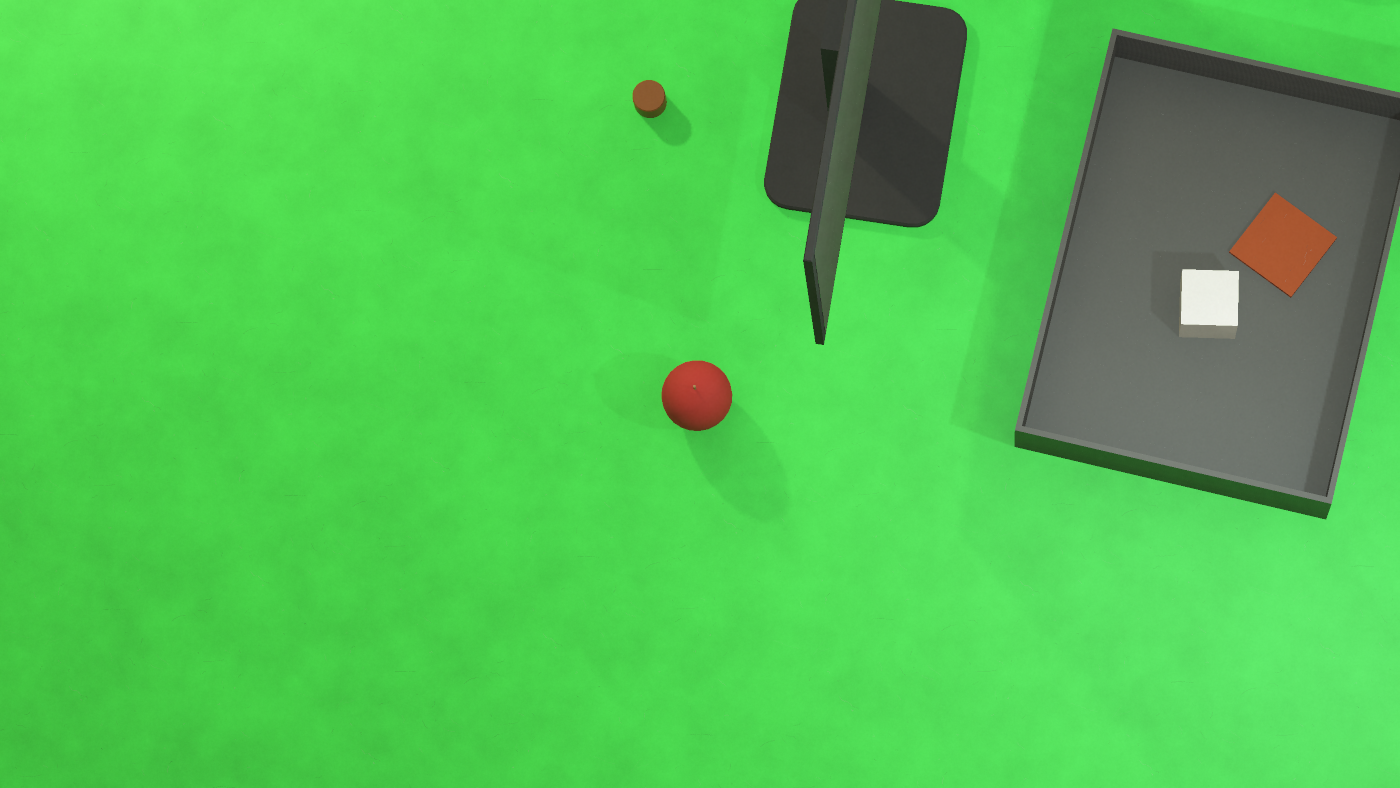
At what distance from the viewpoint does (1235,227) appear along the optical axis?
462.1 cm

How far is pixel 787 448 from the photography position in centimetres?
460.2

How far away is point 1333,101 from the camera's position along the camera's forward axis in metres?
4.629

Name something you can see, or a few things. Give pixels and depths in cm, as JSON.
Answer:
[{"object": "cylinder", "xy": [649, 98], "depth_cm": 466.0}, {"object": "cube", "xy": [1208, 304], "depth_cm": 455.2}]

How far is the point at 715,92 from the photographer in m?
4.683

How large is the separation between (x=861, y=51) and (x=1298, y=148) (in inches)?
18.91

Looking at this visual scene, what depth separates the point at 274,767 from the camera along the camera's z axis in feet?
14.973

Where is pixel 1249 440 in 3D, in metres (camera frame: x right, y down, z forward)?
(0.517, 0.044, 4.575)

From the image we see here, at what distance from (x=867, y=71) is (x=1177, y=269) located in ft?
1.170

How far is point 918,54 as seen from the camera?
466.9 cm

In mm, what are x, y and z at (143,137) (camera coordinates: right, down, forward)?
(-539, -248, 4706)

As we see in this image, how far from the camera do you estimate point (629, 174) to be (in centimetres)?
467.0

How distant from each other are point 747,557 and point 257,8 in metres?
0.726

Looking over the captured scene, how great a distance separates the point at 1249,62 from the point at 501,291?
743 millimetres

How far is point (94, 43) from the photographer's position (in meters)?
4.730
